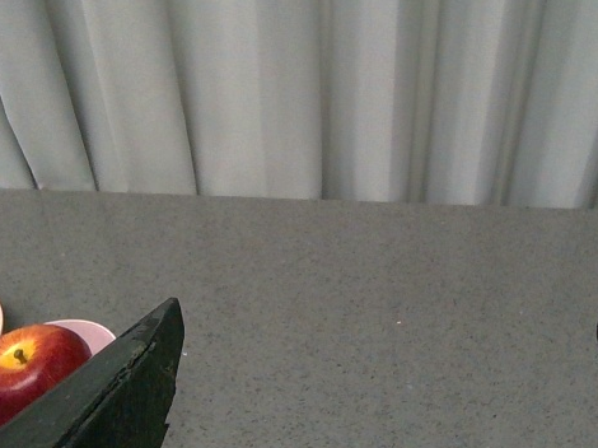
Input: Looking down from my wrist, is the apple off to my left? Reply YES or NO.
Output: YES
Input: Looking at the wrist camera feed, what's the up/down separation between the apple and the gripper's pointing line?
Output: 20.6 centimeters down
Input: Would a 36 centimeters advance of the TCP along its approach vector fall short of the apple? Reply YES or NO.
Output: NO
